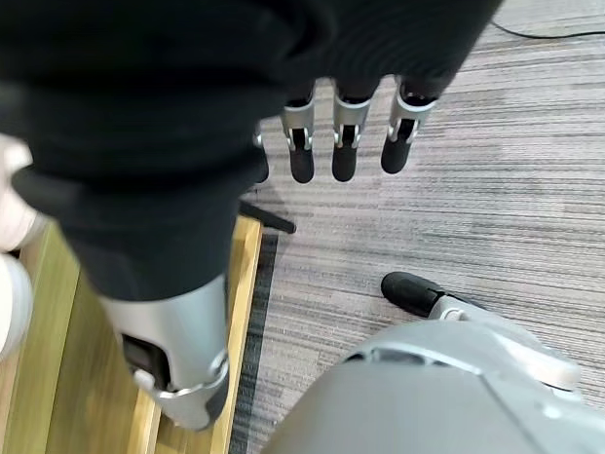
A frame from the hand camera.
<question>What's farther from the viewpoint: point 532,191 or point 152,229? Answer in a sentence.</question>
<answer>Point 532,191 is deeper.</answer>
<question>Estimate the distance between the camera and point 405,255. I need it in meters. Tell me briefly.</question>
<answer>Somewhere near 0.600 m.</answer>
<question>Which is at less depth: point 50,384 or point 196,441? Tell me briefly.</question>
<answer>Point 50,384.</answer>
